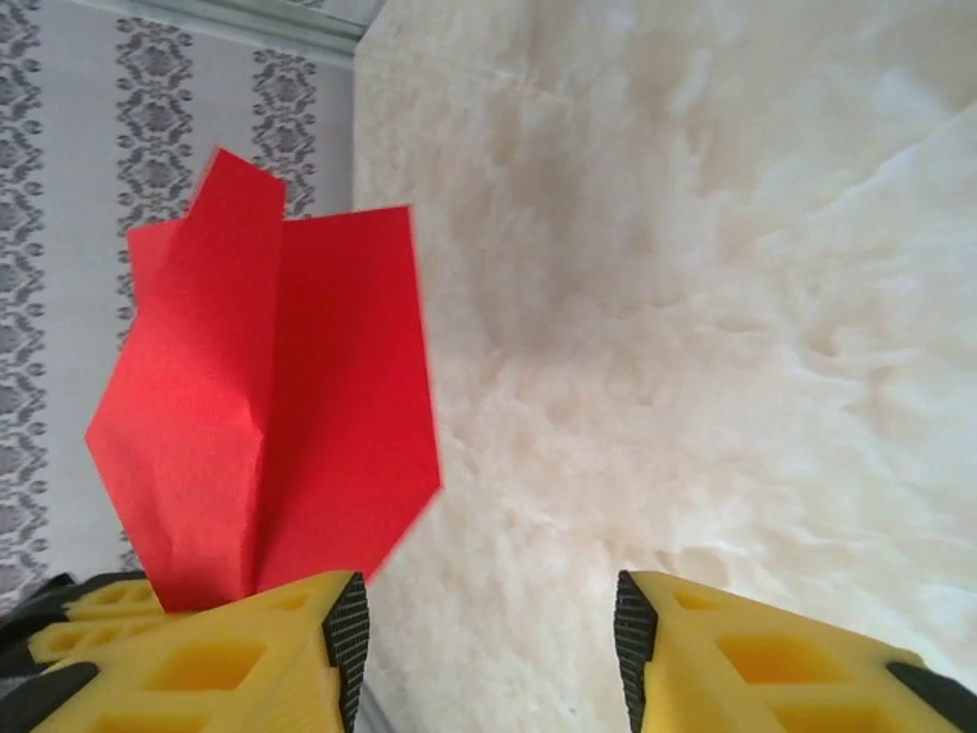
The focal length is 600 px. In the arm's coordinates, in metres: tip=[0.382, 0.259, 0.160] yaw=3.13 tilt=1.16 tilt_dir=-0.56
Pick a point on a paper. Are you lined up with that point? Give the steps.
Paper: pixel (267, 413)
Spot straight below the gripper: (974, 513)
Offset right in the picture ~ -0.104 m
Offset up in the picture ~ 0.028 m
Picture right, in the arm's axes = (cos(yaw), sin(yaw)) = (cos(3.13), sin(3.13)) = (-1.000, 0.012)
Picture up, in the arm's axes = (-sin(yaw), cos(yaw)) = (-0.012, -1.000)
Move = offset right * picture right + offset up * picture up = -0.104 * (-1.000, 0.012) + 0.028 * (-0.012, -1.000) = (0.104, -0.029) m
Target = tip + move = (0.382, 0.259) + (0.104, -0.029) = (0.486, 0.230) m
Distance to move = sqrt(0.104**2 + (-0.029)**2) = 0.108 m
Lined up (within 0.02 m)? 0.108 >= 0.02, so no
